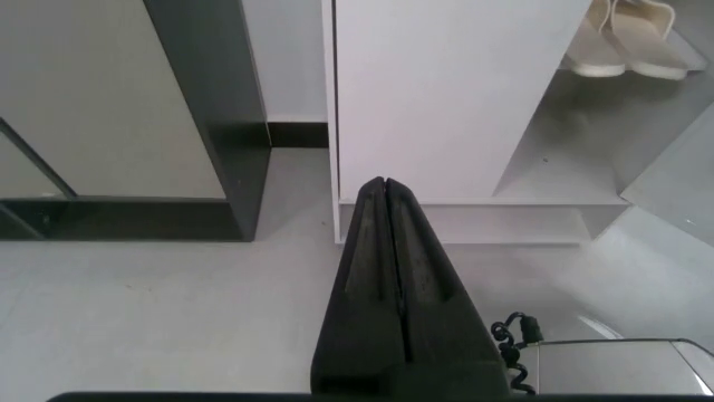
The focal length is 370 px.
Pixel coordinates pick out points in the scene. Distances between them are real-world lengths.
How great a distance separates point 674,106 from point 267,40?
0.604m

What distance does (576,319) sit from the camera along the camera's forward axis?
0.610 meters

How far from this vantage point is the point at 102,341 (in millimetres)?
567

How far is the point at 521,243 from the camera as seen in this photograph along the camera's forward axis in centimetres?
67.8

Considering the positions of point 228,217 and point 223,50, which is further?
point 228,217

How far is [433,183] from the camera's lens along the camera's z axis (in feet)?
1.750

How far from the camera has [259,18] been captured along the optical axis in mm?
594

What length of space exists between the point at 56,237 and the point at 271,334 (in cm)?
42.0

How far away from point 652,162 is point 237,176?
598mm

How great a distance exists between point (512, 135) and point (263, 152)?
47.2 centimetres

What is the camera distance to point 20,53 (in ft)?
1.195

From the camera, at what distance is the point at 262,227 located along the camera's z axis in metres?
0.690

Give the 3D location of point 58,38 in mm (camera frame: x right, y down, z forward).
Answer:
(-284, -161, 352)

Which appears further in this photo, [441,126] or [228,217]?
[228,217]

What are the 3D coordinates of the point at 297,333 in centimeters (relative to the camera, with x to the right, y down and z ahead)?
(-9.1, 20.2, 58.3)

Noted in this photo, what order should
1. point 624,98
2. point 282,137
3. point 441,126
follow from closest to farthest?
point 441,126
point 624,98
point 282,137

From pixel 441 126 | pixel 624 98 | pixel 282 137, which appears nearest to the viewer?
pixel 441 126

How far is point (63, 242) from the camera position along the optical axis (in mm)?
653

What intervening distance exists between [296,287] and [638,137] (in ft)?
1.885

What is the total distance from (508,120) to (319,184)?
0.408 m

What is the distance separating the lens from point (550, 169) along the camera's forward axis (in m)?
0.598

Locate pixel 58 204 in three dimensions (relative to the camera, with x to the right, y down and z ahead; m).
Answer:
(-0.520, -0.002, 0.644)

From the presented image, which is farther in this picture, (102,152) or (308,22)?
(308,22)
